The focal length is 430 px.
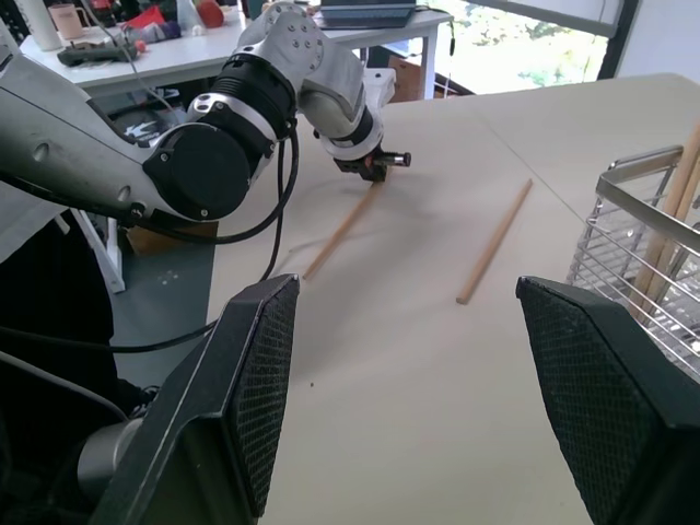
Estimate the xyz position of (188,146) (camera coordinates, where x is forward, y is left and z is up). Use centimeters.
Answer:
(26.6, 9.5, 7.1)

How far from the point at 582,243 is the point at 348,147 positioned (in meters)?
0.253

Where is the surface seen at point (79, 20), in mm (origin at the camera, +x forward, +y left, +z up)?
(1216, 749, 684)

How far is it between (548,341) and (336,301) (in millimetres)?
303

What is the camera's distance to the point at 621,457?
62 millimetres

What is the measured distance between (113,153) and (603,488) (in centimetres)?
27.7

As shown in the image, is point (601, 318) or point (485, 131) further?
point (485, 131)

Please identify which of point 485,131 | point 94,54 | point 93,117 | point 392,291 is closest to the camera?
point 93,117

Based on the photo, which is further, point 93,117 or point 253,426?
point 93,117

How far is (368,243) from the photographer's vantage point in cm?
44.5

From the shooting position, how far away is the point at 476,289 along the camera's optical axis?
0.390 metres

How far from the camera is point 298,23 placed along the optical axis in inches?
13.13

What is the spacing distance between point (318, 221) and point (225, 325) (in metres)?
0.409

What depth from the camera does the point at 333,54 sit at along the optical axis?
364 mm

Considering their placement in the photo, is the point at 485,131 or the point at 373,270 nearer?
the point at 373,270

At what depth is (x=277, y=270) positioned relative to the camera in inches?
16.51

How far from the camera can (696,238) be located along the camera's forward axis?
0.736ft

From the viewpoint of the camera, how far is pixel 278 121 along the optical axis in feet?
1.052

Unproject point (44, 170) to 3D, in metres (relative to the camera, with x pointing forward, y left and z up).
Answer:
(0.237, 0.165, 0.050)

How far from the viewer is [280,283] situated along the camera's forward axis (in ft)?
0.298

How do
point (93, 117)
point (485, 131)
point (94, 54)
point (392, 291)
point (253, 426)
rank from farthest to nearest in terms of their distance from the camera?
point (94, 54) → point (485, 131) → point (392, 291) → point (93, 117) → point (253, 426)
